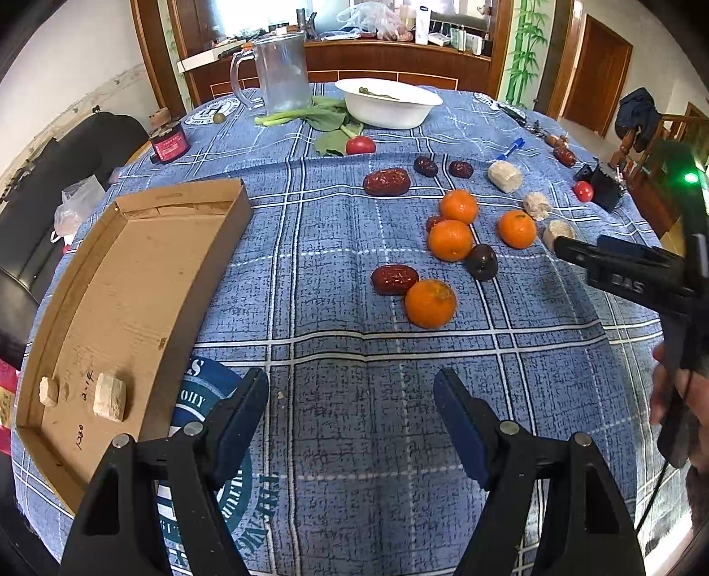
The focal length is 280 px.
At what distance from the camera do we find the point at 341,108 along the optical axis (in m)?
0.361

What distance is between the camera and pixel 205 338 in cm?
17.4

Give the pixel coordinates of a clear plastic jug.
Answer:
(281, 72)

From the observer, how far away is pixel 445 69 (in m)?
0.658

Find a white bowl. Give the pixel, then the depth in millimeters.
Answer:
(389,103), 286 millimeters

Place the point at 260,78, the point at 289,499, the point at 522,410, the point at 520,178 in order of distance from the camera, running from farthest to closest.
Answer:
1. the point at 260,78
2. the point at 520,178
3. the point at 522,410
4. the point at 289,499

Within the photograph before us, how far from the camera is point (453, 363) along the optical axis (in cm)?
16.3

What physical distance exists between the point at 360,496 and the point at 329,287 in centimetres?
13.7

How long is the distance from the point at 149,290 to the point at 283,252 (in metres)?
0.130

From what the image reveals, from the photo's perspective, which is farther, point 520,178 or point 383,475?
point 520,178

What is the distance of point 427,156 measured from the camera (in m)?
0.284

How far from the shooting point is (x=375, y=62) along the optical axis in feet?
2.215

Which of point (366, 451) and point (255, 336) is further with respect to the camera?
point (255, 336)

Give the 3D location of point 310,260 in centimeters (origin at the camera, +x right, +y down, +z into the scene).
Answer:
(-3.4, -2.1, 20.9)

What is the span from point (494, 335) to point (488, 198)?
160mm

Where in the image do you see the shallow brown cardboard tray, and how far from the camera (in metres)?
(129,283), 0.200 metres

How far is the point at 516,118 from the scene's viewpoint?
39.8 cm

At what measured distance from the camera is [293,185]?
267 mm

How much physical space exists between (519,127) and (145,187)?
2.017ft

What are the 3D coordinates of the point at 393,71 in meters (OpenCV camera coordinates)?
(0.131, -0.714, 0.693)
